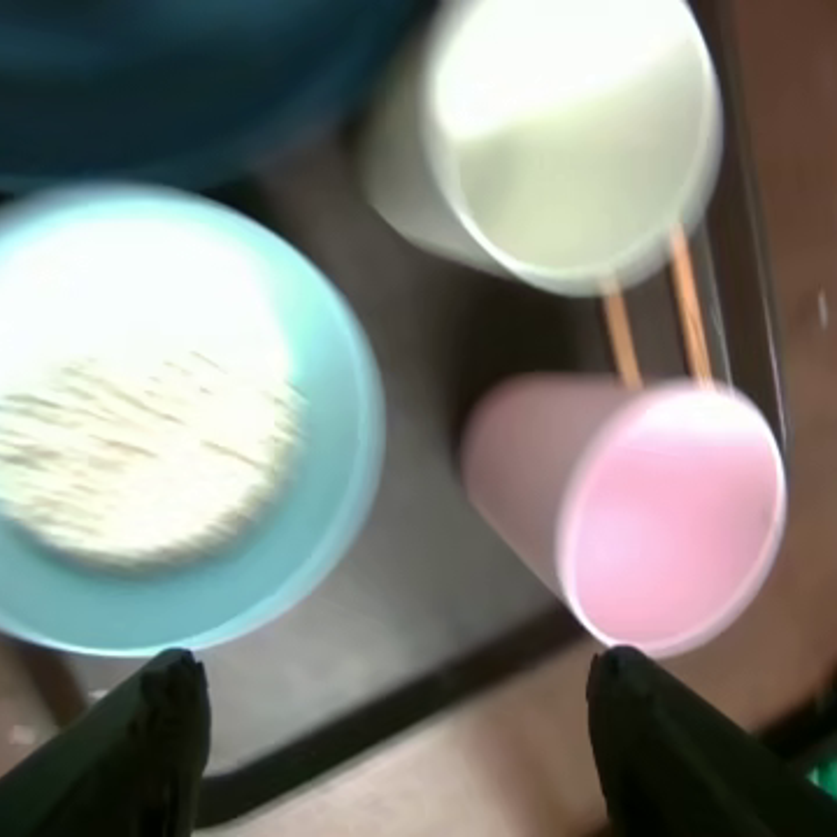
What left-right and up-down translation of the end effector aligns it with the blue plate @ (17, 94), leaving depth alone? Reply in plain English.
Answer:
Getting the TCP in line with the blue plate @ (17, 94) takes 9.8 cm to the left and 6.2 cm up.
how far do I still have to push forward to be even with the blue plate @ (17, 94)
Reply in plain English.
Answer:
For the fingertips to be even with the blue plate @ (17, 94), the arm must advance 14.5 cm.
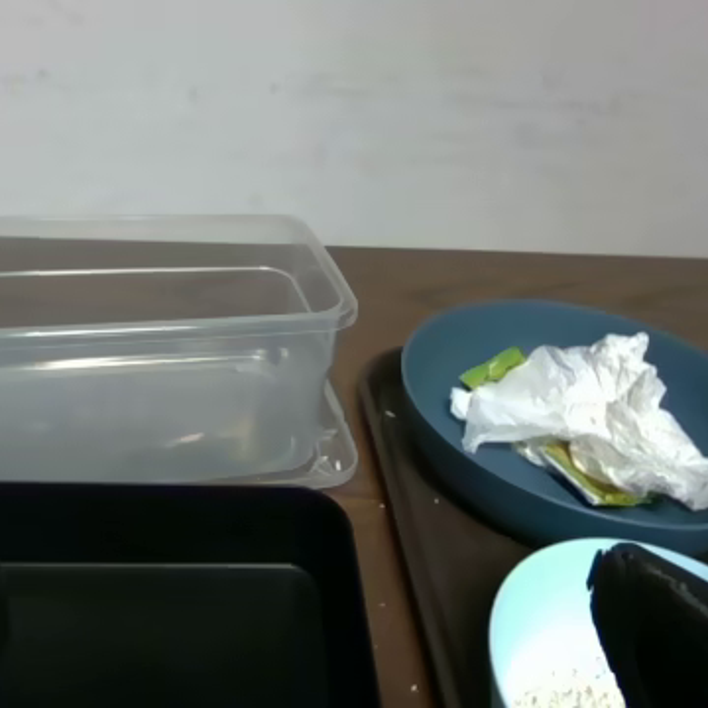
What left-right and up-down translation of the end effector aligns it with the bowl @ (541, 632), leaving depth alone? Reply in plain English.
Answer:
Getting the TCP in line with the bowl @ (541, 632) takes 9.6 cm to the right and 13.3 cm down.
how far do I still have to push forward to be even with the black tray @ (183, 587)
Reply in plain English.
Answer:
For the fingertips to be even with the black tray @ (183, 587), the arm must advance 13.4 cm.
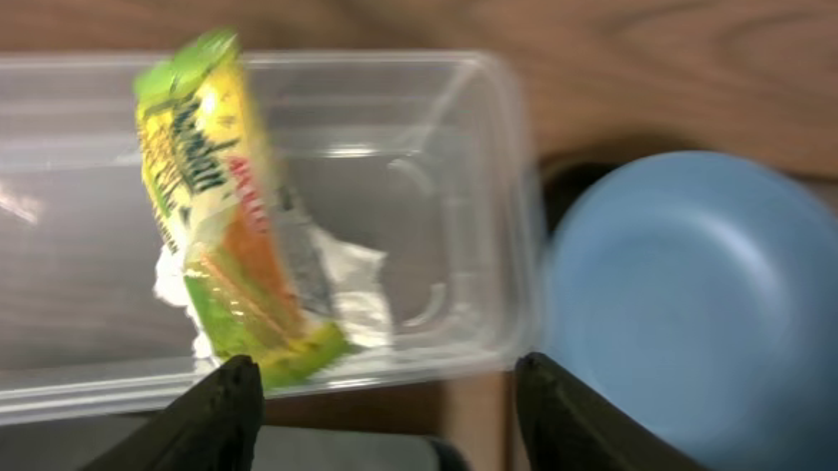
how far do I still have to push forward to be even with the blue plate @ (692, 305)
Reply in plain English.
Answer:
For the fingertips to be even with the blue plate @ (692, 305), the arm must advance 16.7 cm.
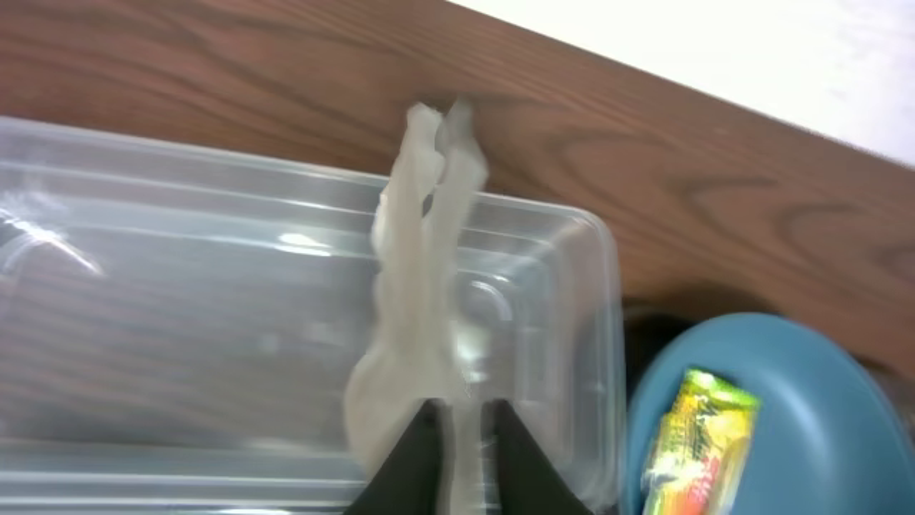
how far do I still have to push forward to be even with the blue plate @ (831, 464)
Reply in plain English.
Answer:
For the fingertips to be even with the blue plate @ (831, 464), the arm must advance 14.0 cm.
